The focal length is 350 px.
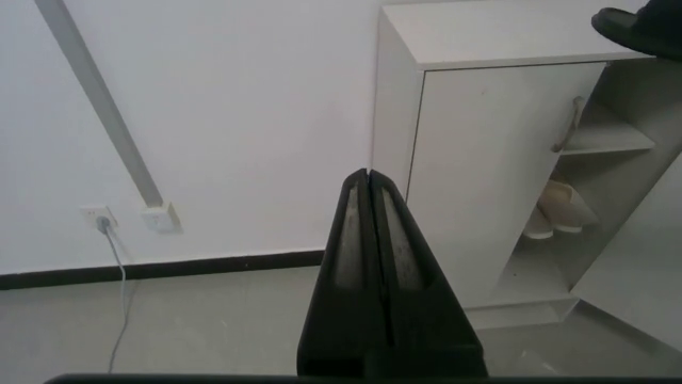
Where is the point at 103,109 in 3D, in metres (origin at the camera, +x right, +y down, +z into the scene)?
(-0.510, -0.186, 0.754)

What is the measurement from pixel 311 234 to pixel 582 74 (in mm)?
803

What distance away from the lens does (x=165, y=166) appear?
2.898ft

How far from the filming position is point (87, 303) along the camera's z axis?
112.7 cm

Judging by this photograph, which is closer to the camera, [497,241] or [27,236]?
[497,241]

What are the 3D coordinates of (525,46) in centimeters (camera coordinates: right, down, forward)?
(25.3, -20.3, 47.6)

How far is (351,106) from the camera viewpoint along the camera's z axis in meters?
0.814

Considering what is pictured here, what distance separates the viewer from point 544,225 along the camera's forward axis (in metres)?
0.818

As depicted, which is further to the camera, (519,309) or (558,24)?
(519,309)

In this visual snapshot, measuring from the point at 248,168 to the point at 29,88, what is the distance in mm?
475

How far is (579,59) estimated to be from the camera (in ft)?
1.521

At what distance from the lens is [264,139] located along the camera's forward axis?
2.800 ft

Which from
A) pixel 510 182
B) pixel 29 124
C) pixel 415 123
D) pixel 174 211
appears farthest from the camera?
pixel 174 211

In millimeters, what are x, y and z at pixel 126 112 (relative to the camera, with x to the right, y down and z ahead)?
(-476, -184, 778)

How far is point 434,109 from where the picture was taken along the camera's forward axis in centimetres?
48.7

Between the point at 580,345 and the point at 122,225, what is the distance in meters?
1.378

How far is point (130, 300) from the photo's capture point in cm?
113.1

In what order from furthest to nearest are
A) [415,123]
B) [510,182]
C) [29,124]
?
[29,124] > [510,182] > [415,123]

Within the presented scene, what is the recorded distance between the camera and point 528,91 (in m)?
0.490

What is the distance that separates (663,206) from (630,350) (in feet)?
1.836

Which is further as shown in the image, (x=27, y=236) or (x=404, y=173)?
(x=27, y=236)

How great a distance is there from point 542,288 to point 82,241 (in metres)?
1.345

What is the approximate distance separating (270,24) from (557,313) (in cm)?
110.8
